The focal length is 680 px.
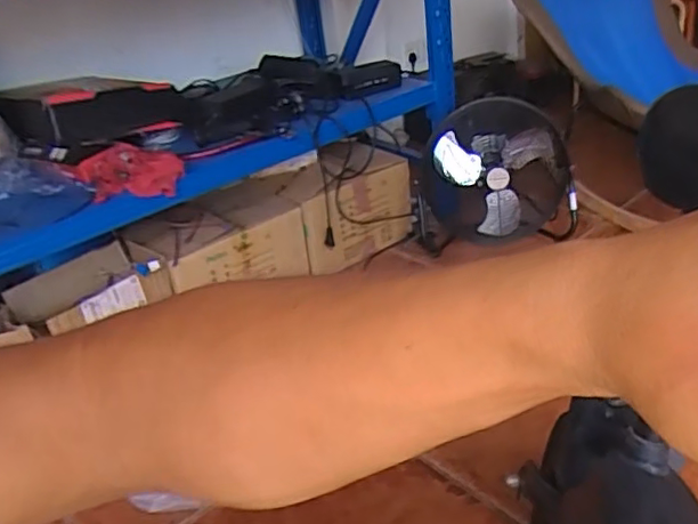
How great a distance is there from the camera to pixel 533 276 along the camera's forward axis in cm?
17.3

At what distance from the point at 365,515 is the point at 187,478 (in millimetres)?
928

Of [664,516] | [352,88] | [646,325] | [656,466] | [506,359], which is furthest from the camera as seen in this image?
[352,88]

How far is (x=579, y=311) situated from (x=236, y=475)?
0.140m

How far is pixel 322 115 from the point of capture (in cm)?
159.7

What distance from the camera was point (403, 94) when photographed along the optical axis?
174.7cm

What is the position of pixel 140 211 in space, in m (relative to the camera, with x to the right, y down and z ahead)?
(-0.395, -0.097, 1.351)

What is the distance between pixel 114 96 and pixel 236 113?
0.252 metres

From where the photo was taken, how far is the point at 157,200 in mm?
1342

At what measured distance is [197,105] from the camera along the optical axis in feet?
4.844

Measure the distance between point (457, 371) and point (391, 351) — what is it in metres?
0.021

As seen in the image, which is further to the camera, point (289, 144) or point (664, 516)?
point (289, 144)

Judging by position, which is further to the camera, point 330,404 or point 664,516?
point 664,516

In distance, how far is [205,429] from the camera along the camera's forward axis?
0.796 ft

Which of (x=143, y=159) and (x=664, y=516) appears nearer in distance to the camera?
(x=664, y=516)

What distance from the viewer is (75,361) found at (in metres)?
0.264

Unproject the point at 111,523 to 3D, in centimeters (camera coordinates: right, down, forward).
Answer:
(-38.4, 42.6, 117.0)

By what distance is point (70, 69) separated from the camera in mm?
1719

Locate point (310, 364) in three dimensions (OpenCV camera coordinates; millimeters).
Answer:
(-12, 33, 221)

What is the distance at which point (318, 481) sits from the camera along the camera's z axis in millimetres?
243

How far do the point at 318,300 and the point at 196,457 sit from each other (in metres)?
0.073

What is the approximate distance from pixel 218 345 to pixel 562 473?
71.6cm

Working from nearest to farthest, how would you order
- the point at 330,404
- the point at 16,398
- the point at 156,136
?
the point at 330,404 → the point at 16,398 → the point at 156,136
